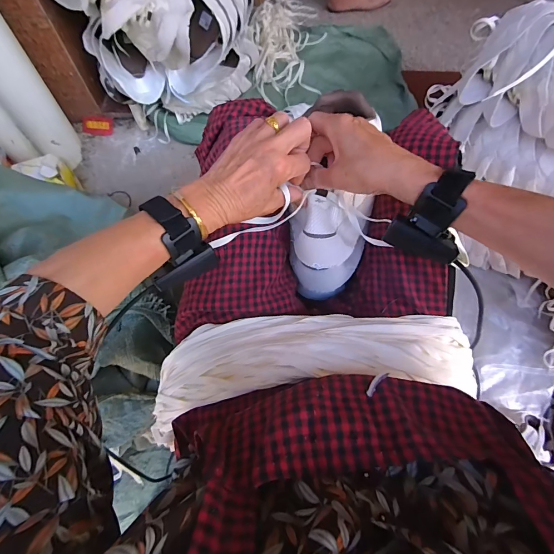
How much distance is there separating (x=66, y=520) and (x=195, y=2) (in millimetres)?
840

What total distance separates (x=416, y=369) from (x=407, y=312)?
0.078 m

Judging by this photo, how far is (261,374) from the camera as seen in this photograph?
1.098 feet

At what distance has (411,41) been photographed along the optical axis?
3.500ft

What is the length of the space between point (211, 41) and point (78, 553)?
0.873 m

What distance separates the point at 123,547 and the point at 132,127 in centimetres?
105.3

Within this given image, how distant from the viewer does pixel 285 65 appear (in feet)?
3.209

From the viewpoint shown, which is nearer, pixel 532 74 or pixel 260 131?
pixel 260 131

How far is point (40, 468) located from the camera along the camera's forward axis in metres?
0.176

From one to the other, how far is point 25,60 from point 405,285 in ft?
3.130

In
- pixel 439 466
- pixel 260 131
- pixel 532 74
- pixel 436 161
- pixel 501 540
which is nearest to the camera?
pixel 501 540

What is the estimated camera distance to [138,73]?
0.791 meters

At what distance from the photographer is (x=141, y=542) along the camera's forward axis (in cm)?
15.7

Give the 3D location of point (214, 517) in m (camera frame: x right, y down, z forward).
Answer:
(-0.035, 0.135, 0.183)

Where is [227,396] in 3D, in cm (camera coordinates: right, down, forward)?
(-5.2, 12.4, 33.8)

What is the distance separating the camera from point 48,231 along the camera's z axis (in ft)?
2.126

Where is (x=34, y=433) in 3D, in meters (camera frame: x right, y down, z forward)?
(-0.141, 0.090, 0.188)

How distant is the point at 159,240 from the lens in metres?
0.287

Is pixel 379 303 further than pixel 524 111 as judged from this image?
No

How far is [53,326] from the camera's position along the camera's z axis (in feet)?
0.748

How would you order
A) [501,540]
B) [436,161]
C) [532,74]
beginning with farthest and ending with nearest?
[532,74]
[436,161]
[501,540]

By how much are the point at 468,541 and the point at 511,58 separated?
760mm

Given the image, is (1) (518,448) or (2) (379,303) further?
(2) (379,303)
